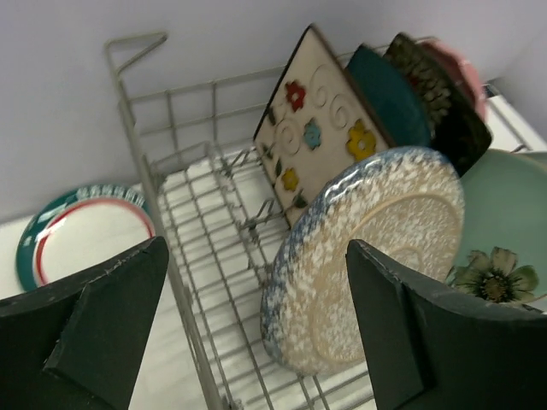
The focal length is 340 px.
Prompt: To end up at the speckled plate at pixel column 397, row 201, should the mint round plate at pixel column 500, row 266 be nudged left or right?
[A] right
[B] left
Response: [B] left

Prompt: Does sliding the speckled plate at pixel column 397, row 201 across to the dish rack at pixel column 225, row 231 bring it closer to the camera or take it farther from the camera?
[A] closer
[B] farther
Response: [B] farther

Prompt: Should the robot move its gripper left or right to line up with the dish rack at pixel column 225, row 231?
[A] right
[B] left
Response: [B] left

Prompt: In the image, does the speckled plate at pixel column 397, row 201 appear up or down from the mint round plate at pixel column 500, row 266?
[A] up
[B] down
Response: [A] up

